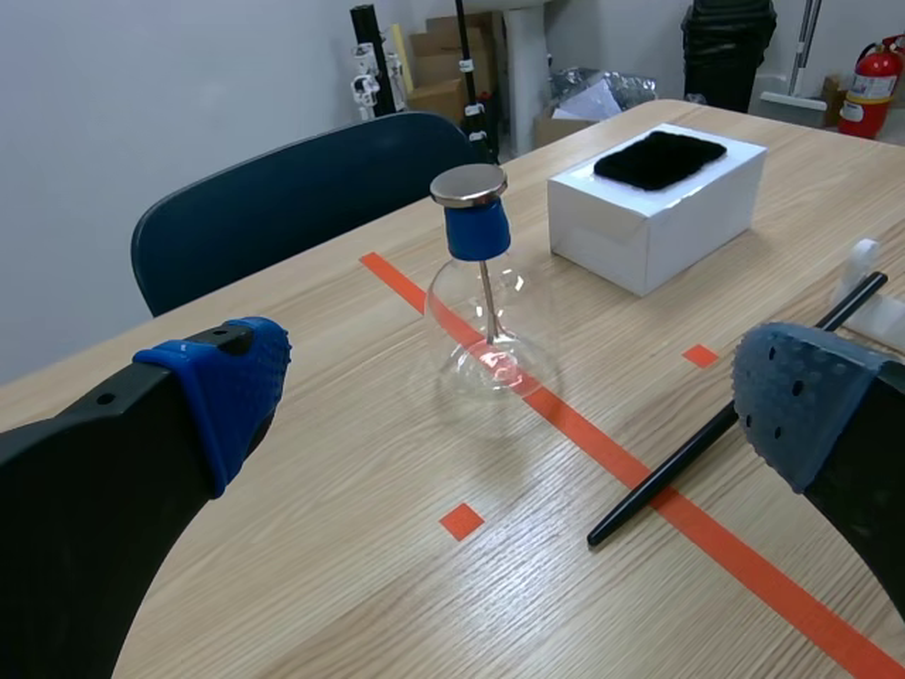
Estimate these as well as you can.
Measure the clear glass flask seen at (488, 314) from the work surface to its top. 155 mm
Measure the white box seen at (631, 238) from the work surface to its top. 82 mm
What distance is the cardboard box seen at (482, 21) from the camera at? 2233 mm
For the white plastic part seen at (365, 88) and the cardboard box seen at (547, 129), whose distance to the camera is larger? the cardboard box
